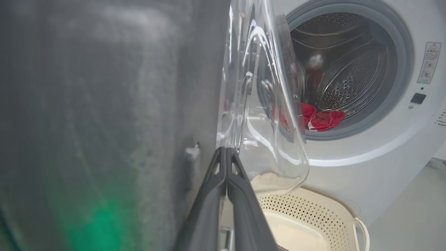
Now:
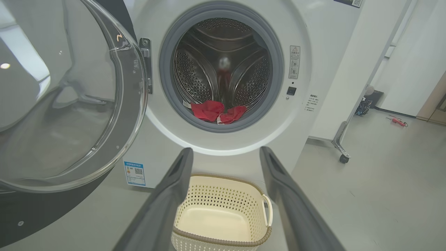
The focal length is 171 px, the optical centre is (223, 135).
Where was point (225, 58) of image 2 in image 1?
[317, 56]
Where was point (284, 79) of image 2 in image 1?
[410, 83]
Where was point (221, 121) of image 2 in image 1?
[313, 127]
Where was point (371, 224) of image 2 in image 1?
out of view
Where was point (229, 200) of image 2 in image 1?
[308, 214]
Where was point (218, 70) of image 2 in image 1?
[308, 68]
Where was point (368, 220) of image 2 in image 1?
out of view
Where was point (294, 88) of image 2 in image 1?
[423, 95]
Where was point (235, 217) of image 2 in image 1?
[313, 233]
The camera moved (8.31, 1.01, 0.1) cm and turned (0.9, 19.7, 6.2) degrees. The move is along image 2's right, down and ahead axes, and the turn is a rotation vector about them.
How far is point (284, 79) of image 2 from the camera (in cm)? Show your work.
Same point in image 1: (410, 83)
Lens distortion: too large to triangulate
Depth ~ 45.6 cm
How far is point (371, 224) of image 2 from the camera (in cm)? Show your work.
Same point in image 1: out of view, so can't triangulate
Depth ~ 71.0 cm
